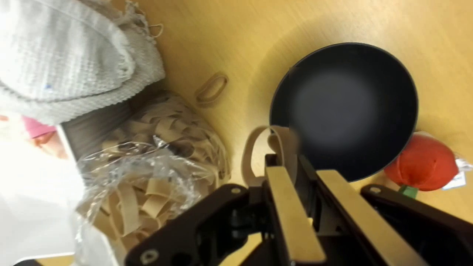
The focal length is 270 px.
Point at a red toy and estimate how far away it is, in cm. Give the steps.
Location: (423, 163)
Edges: (403, 150), (445, 184)
Size in the image = sqrt((445 - 403)^2 + (184 - 150)^2) = 54 px
Actual size: about 6.5 cm
Distance from the camera = focal length * actual size / size in the image = 270 * 6.5 / 54 = 32.5 cm
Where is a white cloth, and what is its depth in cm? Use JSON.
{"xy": [67, 59], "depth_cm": 22.8}
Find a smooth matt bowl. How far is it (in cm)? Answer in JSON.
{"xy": [340, 110], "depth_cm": 38.0}
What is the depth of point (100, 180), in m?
0.239
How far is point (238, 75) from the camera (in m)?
0.378
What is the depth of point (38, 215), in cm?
47.0
